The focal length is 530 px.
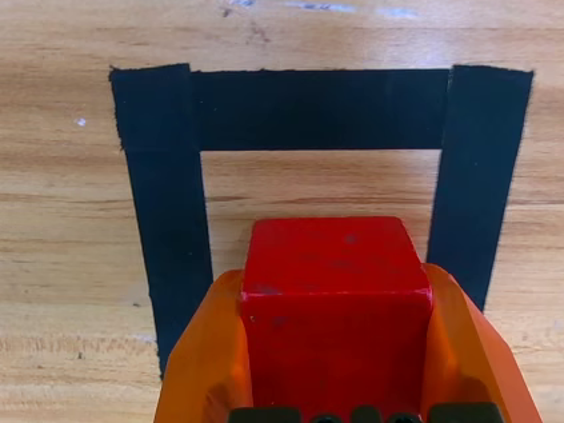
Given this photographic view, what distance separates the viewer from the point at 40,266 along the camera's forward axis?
15.7cm

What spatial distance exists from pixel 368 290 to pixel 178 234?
0.06 meters

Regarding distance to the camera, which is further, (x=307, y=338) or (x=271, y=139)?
(x=271, y=139)

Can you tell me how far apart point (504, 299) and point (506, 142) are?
49 millimetres

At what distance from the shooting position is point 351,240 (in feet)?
0.41

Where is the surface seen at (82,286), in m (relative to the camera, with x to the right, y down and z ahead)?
(-0.060, 0.023, 0.159)

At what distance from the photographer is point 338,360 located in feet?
0.37

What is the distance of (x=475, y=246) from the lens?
14.6 centimetres

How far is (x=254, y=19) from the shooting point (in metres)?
0.12

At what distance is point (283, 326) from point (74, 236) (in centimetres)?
7.5

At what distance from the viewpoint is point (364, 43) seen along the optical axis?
12.6 centimetres

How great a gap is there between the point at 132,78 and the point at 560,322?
14.1cm

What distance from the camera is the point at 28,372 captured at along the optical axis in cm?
17.5

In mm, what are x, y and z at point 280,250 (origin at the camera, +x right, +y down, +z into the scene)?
(0, 9, 123)

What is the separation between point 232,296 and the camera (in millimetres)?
119

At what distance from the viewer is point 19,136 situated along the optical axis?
0.14m

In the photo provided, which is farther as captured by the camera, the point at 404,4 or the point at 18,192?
the point at 18,192

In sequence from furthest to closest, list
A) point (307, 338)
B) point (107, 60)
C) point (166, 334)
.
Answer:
point (166, 334)
point (107, 60)
point (307, 338)

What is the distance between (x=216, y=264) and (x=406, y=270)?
0.06m

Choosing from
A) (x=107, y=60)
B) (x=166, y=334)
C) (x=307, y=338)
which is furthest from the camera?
(x=166, y=334)

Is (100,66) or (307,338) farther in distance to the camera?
(100,66)

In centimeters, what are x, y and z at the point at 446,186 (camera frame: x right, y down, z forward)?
(4.4, -0.7, 13.9)
